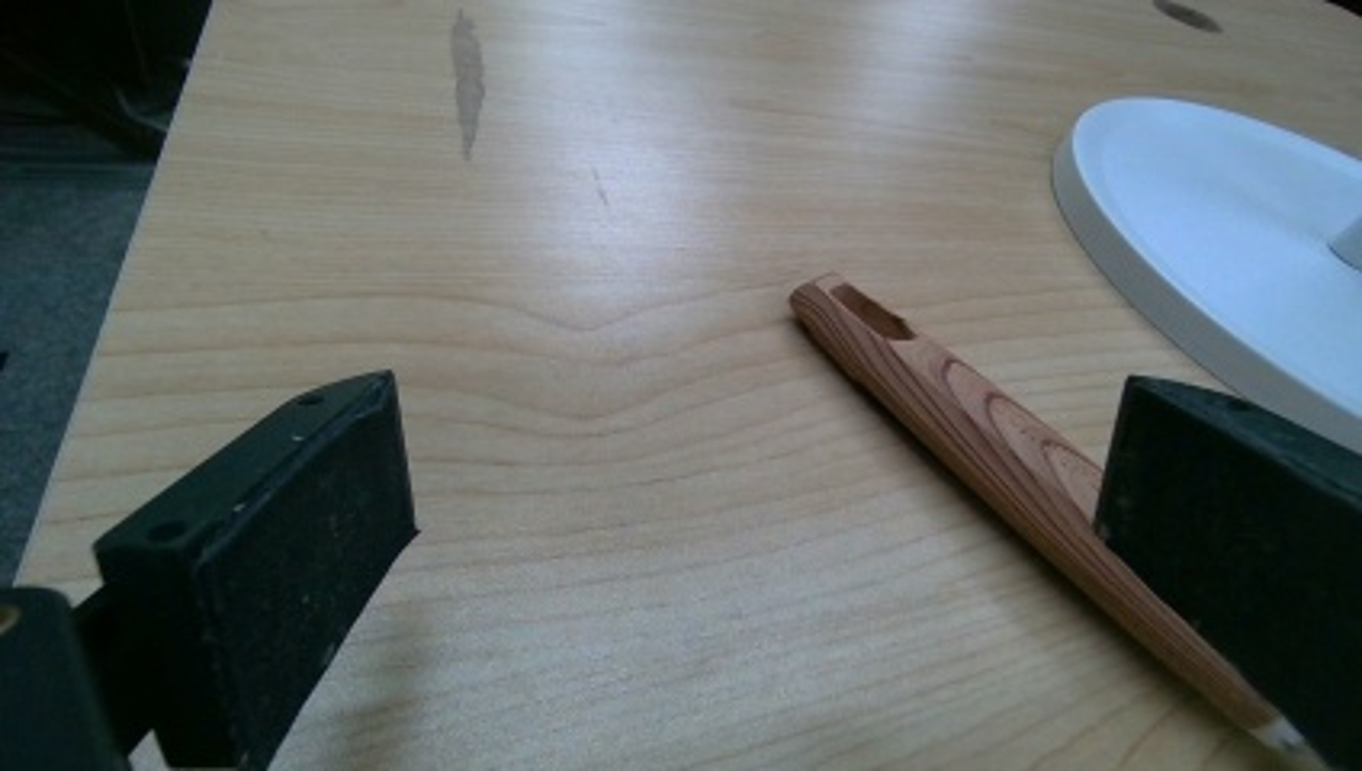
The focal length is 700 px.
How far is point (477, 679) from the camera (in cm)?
10.6
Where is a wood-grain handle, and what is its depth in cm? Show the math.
Position in the image: (1032, 477)
Opposite edges: (1018, 528), (1083, 457)
Size in pixels = √((1083 - 1018)² + (528 - 457)²) = 96 px
Physical size ≈ 1.9 cm
Distance = focal length · physical size / size in pixels = 700 · 1.9 / 96 = 13.9 cm
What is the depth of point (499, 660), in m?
0.109
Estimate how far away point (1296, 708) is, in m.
0.068
